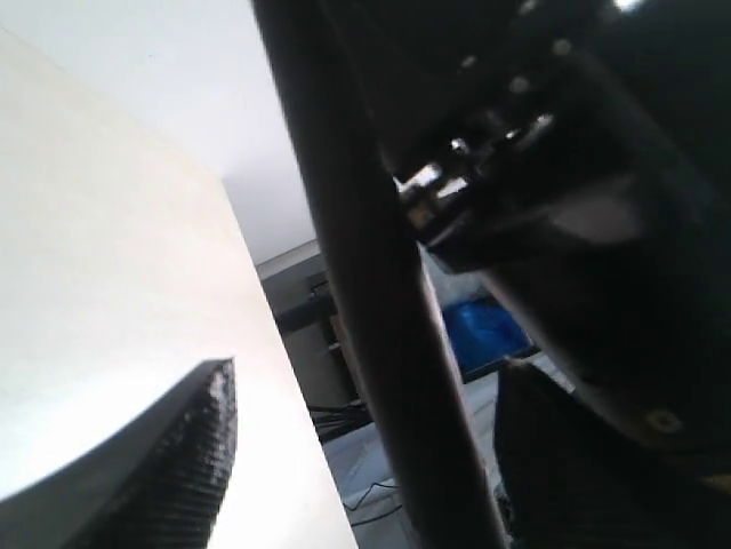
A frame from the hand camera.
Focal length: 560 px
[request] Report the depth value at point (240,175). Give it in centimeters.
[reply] 94.6
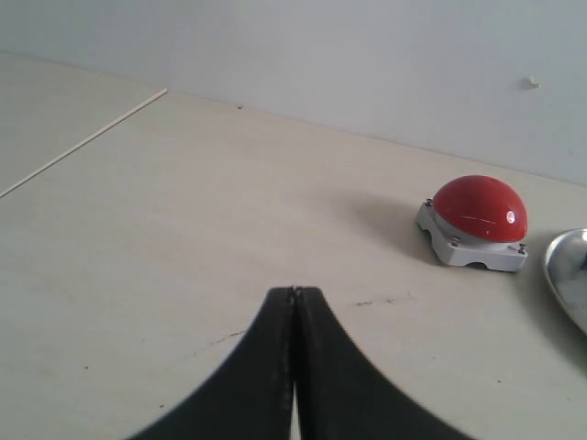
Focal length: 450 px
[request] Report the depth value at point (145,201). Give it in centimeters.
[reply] 47.7
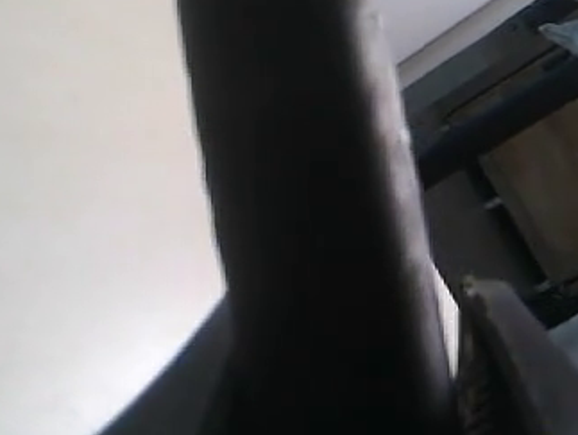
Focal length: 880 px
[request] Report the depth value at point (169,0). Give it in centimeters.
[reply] 72.2
